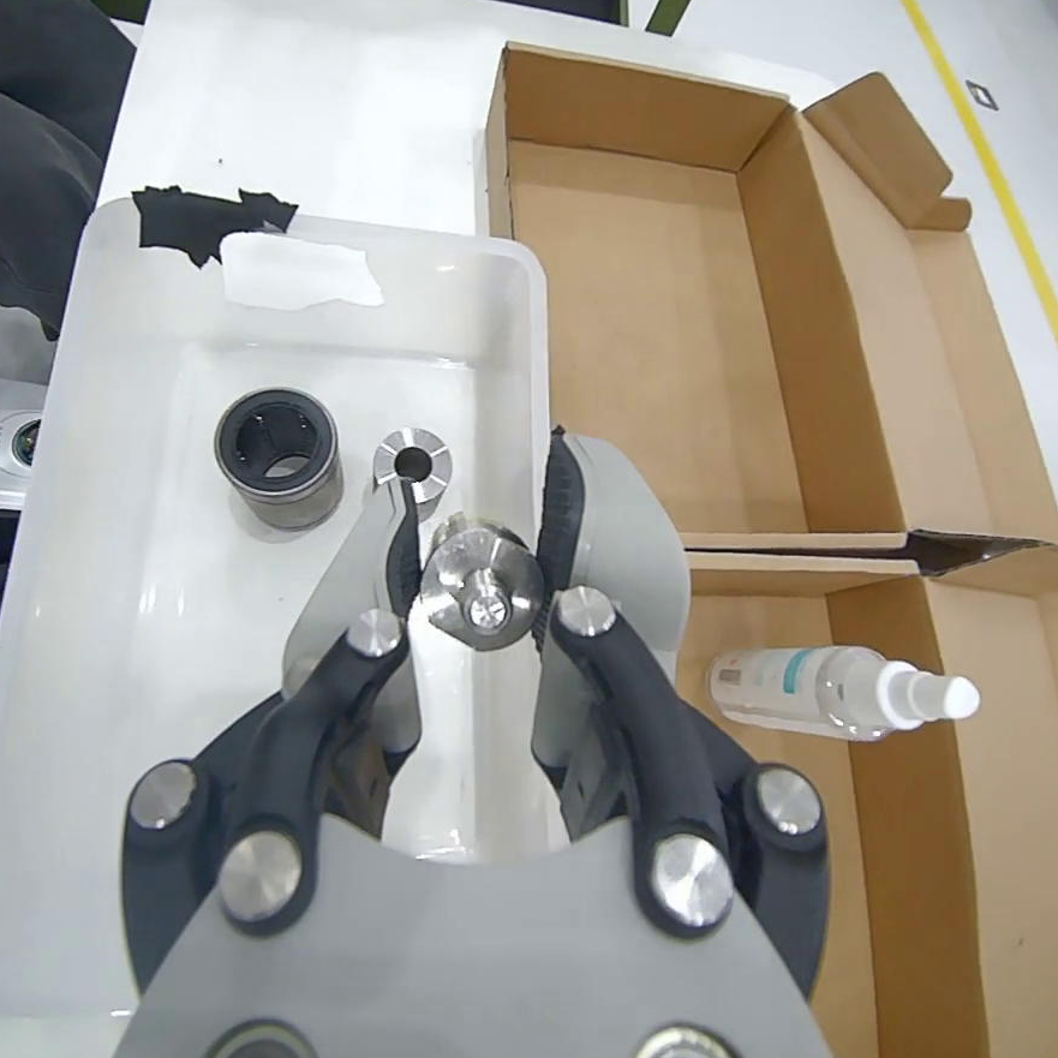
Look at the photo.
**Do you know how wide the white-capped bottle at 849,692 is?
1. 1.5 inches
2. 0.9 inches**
1

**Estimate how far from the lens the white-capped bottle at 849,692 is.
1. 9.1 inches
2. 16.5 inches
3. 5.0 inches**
1

